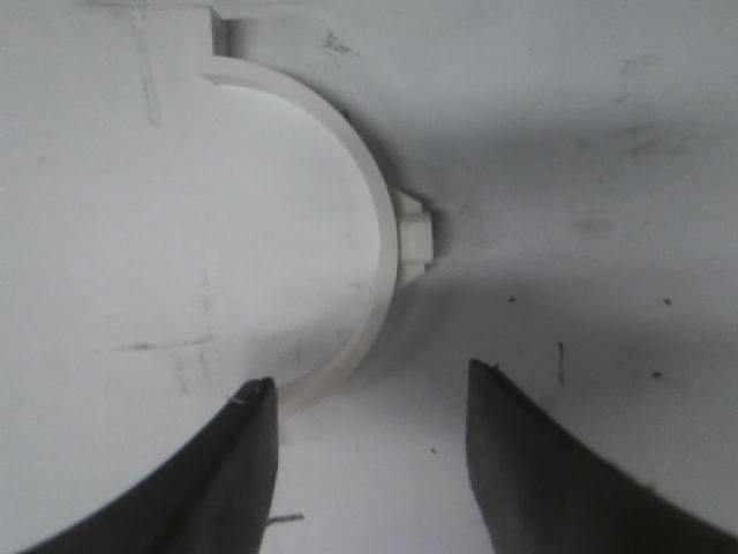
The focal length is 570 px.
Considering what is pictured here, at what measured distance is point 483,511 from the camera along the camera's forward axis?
0.104m

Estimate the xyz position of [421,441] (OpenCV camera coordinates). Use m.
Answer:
(0.021, 0.068, 0.216)

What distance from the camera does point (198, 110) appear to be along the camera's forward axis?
0.205 meters

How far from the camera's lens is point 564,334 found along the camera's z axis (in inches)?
8.38

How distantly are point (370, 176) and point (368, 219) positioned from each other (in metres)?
0.017

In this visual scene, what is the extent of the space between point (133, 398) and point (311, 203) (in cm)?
9.9

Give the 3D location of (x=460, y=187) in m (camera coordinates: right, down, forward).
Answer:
(0.035, -0.028, 0.208)

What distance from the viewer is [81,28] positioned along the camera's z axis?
0.664 ft

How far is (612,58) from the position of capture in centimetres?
20.4

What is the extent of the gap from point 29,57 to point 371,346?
160 millimetres

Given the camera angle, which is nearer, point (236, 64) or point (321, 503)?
point (236, 64)

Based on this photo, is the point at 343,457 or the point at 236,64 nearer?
the point at 236,64

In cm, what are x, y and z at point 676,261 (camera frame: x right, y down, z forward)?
(11.4, -0.1, 21.1)

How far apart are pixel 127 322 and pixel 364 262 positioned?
9.1 cm

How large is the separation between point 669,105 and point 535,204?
0.059 meters

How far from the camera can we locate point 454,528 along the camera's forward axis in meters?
0.220

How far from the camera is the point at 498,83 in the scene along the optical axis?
20.5 cm

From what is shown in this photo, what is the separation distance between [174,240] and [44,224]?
0.047 meters

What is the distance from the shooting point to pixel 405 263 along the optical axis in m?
0.208

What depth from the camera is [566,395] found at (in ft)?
0.706
